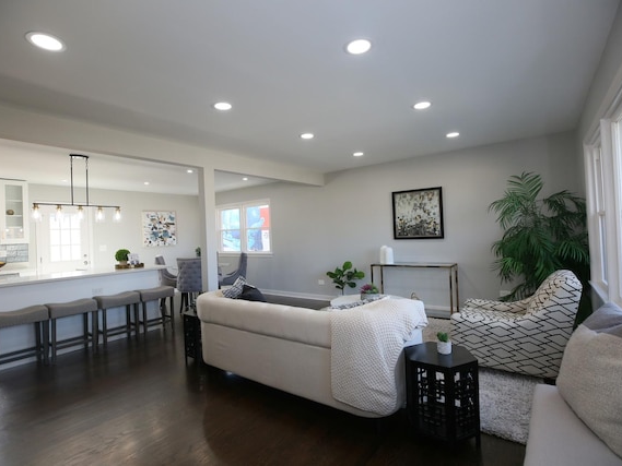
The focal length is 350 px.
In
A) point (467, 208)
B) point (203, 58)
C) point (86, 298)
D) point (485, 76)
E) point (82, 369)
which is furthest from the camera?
point (467, 208)

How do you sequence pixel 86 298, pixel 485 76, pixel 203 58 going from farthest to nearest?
pixel 86 298, pixel 485 76, pixel 203 58

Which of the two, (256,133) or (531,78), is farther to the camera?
(256,133)

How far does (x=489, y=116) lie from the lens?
12.1 ft

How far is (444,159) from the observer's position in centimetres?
539

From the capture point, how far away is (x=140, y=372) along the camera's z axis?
338cm

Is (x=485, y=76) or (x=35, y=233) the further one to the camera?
(x=35, y=233)

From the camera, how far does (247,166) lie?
16.7 feet

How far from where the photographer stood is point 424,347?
2358mm

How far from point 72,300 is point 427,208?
513 cm

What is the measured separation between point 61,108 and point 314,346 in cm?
285

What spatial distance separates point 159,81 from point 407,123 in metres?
2.52

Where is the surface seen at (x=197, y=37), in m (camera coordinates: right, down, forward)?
(-0.66, -1.13, 1.98)

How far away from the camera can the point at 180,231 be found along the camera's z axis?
9.02m

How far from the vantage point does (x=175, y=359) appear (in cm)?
372

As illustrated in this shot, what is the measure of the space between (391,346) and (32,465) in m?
2.25

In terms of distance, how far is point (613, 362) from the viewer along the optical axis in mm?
1327

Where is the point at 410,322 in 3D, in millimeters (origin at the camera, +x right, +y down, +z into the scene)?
(676, 611, 2379)

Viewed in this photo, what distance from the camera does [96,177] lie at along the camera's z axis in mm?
6184

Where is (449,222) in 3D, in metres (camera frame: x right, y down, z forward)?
(2.13, -0.17, 5.39)

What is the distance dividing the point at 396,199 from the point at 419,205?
399 mm

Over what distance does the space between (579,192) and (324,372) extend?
399cm

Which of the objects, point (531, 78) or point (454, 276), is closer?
point (531, 78)
